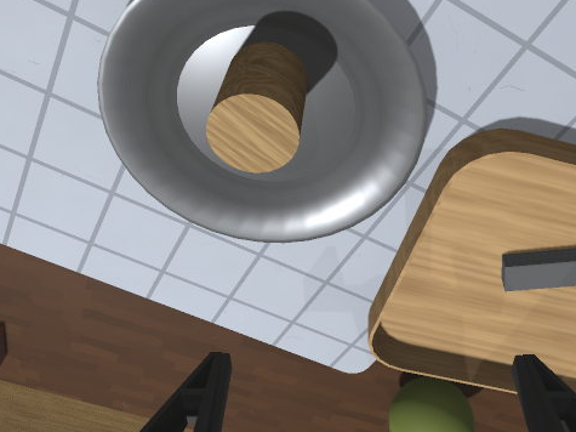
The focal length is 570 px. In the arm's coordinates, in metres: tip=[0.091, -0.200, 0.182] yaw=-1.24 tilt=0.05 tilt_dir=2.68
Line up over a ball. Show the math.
Ball: at (432, 422)
Going straight down, the gripper lands at: (365, 52)
Gap right in the image ≈ 0.058 m
Gap up in the image ≈ -0.274 m
Image right, in the arm's axes = (cos(yaw), sin(yaw)) = (cos(-1.24), sin(-1.24)) = (0.325, -0.946)
Image up, in the arm's axes = (-sin(yaw), cos(yaw)) = (0.946, 0.325)
Move = gap right × image right + gap up × image up = 0.058 × (0.325, -0.946) + (-0.274) × (0.946, 0.325) = (-0.240, -0.144) m
New position = tip + move = (0.091, -0.200) + (-0.240, -0.144) = (-0.149, -0.344) m
Distance to move = √((-0.240)² + (-0.144)²) = 0.280 m
Lined up before the move (within 0.02 m)? 0.280 ≥ 0.02, so no
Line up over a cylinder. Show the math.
Cylinder: at (258, 108)
Going straight down, the gripper lands at: (365, 52)
Gap right in the image ≈ -0.047 m
Gap up in the image ≈ -0.006 m
Image right, in the arm's axes = (cos(yaw), sin(yaw)) = (cos(-1.24), sin(-1.24)) = (0.325, -0.946)
Image up, in the arm's axes = (-sin(yaw), cos(yaw)) = (0.946, 0.325)
Move = gap right × image right + gap up × image up = -0.047 × (0.325, -0.946) + (-0.006) × (0.946, 0.325) = (-0.021, 0.043) m
New position = tip + move = (0.091, -0.200) + (-0.021, 0.043) = (0.070, -0.157) m
Distance to move = √((-0.021)² + 0.043²) = 0.048 m
Lined up before the move (within 0.02 m)? 0.048 ≥ 0.02, so no
